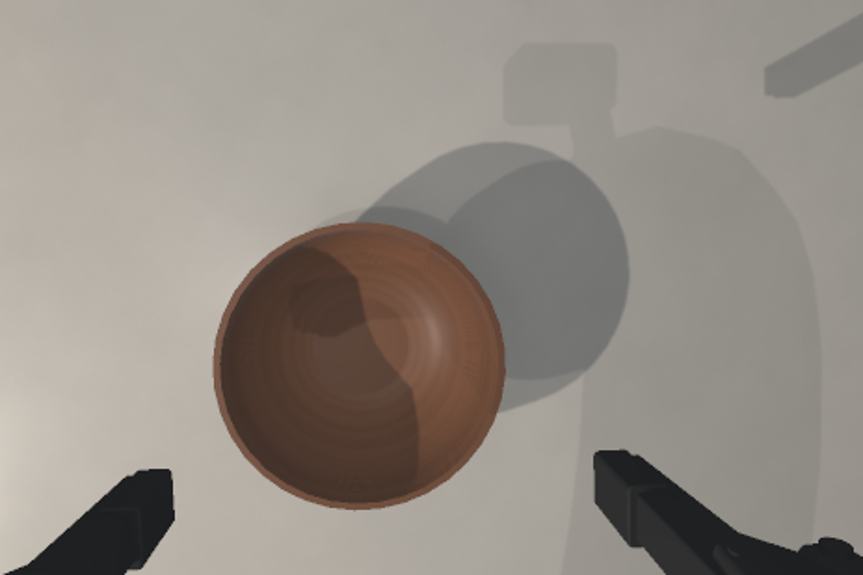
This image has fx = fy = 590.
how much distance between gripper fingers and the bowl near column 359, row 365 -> About 0.153 metres.
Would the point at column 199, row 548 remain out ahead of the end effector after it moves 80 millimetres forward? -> Yes.
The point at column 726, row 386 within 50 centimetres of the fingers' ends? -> Yes.
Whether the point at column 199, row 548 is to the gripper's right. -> No.
